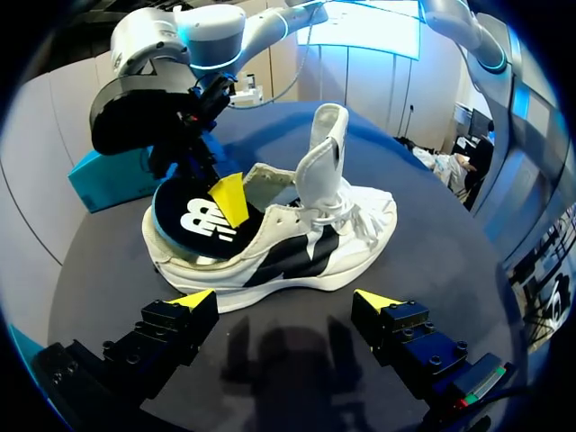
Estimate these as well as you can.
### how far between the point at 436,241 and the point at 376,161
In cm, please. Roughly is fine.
About 24 centimeters apart.

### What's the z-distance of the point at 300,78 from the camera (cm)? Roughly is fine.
That's 162 centimeters.

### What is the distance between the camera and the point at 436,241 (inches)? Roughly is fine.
Somewhere near 9 inches.

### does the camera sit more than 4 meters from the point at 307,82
No.

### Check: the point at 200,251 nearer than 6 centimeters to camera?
No.

